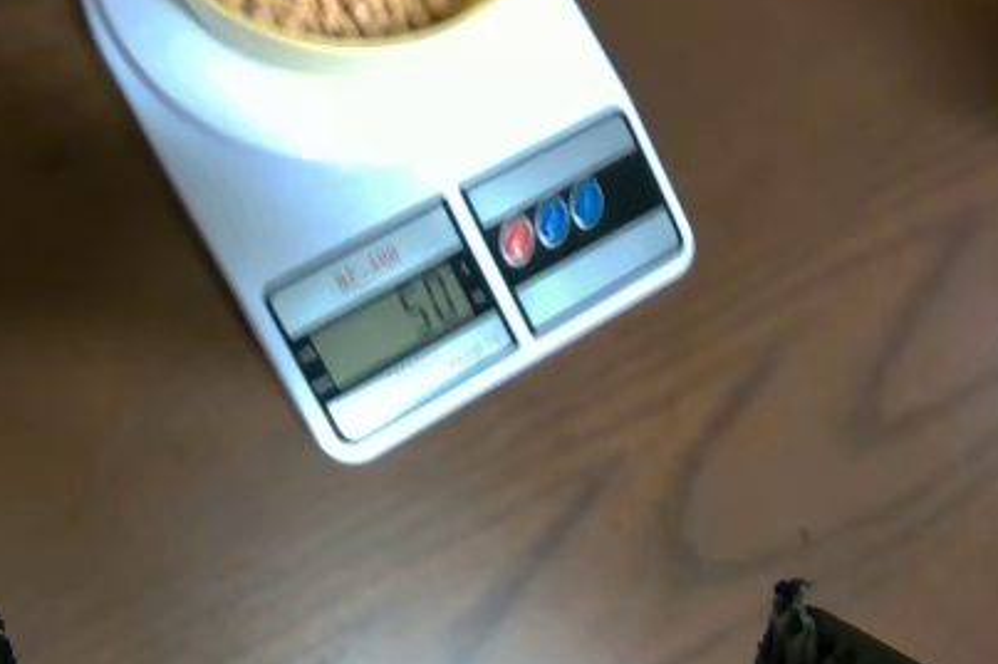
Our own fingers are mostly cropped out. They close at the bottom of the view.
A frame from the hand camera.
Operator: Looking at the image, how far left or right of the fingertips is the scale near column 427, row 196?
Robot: right by 1.2 centimetres
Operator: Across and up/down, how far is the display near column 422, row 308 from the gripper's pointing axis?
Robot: right by 1.1 centimetres, down by 2.4 centimetres
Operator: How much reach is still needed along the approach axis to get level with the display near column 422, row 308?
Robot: 16.8 centimetres
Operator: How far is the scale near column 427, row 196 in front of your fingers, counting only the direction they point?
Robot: 18.4 centimetres
